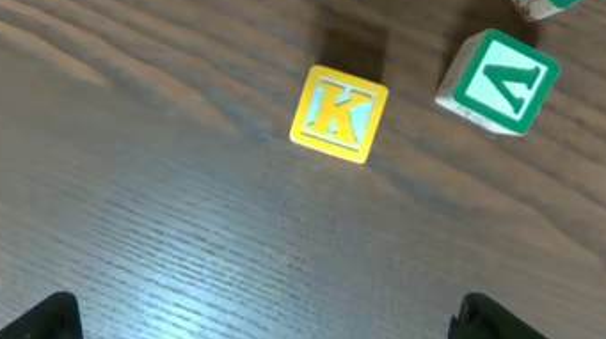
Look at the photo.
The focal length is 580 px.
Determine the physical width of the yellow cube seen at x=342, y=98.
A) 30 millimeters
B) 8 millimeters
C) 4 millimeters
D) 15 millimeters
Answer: A) 30 millimeters
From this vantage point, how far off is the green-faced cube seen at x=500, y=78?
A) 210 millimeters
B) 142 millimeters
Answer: A) 210 millimeters
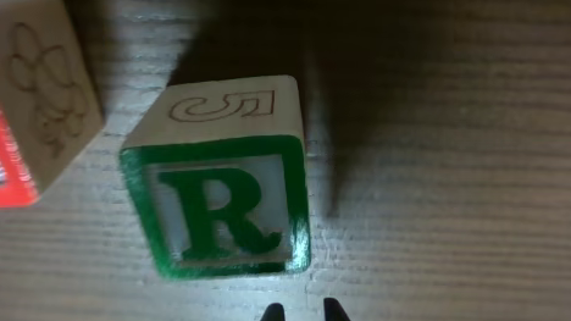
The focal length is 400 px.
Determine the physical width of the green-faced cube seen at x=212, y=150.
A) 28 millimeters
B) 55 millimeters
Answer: A) 28 millimeters
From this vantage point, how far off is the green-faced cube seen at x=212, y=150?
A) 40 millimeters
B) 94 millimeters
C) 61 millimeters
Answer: C) 61 millimeters
